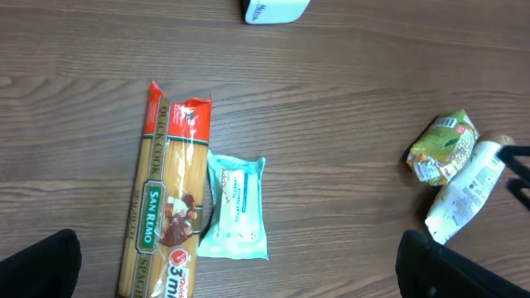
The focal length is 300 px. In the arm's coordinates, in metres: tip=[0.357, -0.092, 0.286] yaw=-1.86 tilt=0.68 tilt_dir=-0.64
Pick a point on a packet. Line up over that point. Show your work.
Packet: at (235, 240)
Spot straight below the gripper: (170, 209)
Offset right in the image ~ 0.080 m
Offset up in the image ~ -0.036 m
Image right, in the arm's axes = (cos(yaw), sin(yaw)) = (cos(-1.86), sin(-1.86)) = (-0.285, -0.958)
Image up, in the arm's axes = (-sin(yaw), cos(yaw)) = (0.958, -0.285)
Move = offset right * image right + offset up * image up = 0.080 * (-0.285, -0.958) + (-0.036) * (0.958, -0.285) = (-0.057, -0.066) m
Goal = tip + move = (0.357, -0.092) + (-0.057, -0.066) = (0.300, -0.158) m
Distance to move = sqrt((-0.057)**2 + (-0.066)**2) = 0.087 m
Lined up to begin with (within 0.02 m)? 0.087 >= 0.02, so no
